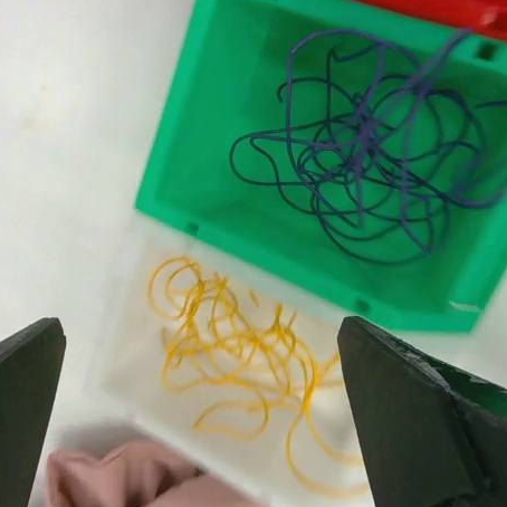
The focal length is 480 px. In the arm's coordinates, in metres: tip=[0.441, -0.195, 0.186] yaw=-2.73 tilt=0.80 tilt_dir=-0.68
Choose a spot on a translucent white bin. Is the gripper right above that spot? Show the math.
Translucent white bin: at (249, 464)
Going straight down, the gripper lands at: (281, 270)
Offset right in the picture ≈ -0.018 m
Offset up in the picture ≈ -0.114 m
Picture right, in the arm's axes = (cos(yaw), sin(yaw)) = (cos(-2.73), sin(-2.73)) = (-0.916, -0.400)
Picture up, in the arm's axes = (-sin(yaw), cos(yaw)) = (0.400, -0.916)
Move = offset right × picture right + offset up × picture up = -0.018 × (-0.916, -0.400) + (-0.114) × (0.400, -0.916) = (-0.029, 0.112) m
New position = tip + move = (0.441, -0.195) + (-0.029, 0.112) = (0.412, -0.083) m
Length of the move = √((-0.029)² + 0.112²) = 0.116 m
Lined up (within 0.02 m)? 0.116 ≥ 0.02, so no
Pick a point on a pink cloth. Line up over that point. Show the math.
Pink cloth: at (137, 490)
Going straight down, the gripper lands at: (281, 270)
Offset right in the picture ≈ -0.130 m
Offset up in the picture ≈ -0.203 m
Picture right, in the arm's axes = (cos(yaw), sin(yaw)) = (cos(-2.73), sin(-2.73)) = (-0.916, -0.400)
Picture up, in the arm's axes = (-sin(yaw), cos(yaw)) = (0.400, -0.916)
Move = offset right × picture right + offset up × picture up = -0.130 × (-0.916, -0.400) + (-0.203) × (0.400, -0.916) = (0.038, 0.238) m
New position = tip + move = (0.441, -0.195) + (0.038, 0.238) = (0.479, 0.043) m
Length of the move = √(0.038² + 0.238²) = 0.241 m
Lined up before the move (within 0.02 m)? 0.241 ≥ 0.02, so no
